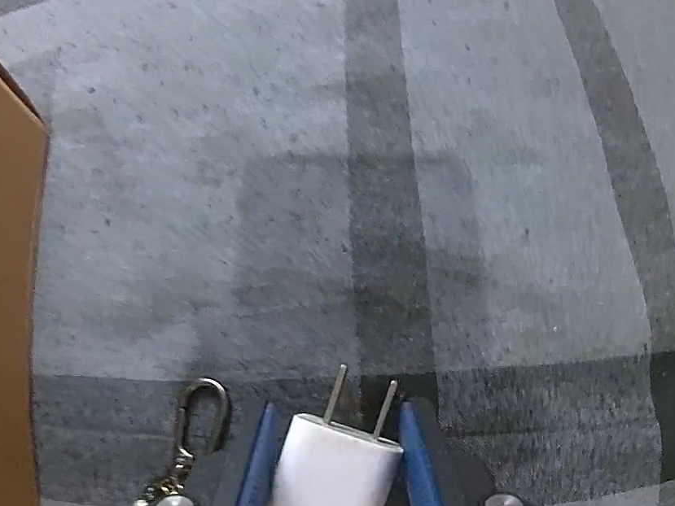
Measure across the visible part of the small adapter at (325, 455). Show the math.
Actual size: about 2.5 cm
Edges: (284, 442), (393, 477)
Size in pixels = sqrt((393 - 284)^2 + (477 - 442)^2) = 114 px
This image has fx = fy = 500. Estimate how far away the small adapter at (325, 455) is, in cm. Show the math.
Distance from the camera = focal length * actual size / size in pixels = 500 * 2.5 / 114 = 11.0 cm
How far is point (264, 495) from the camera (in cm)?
9.6
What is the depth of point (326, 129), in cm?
21.0
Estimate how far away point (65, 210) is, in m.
0.208
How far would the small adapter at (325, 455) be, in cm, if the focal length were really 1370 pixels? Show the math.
Distance from the camera = focal length * actual size / size in pixels = 1370 * 2.5 / 114 = 30.0 cm
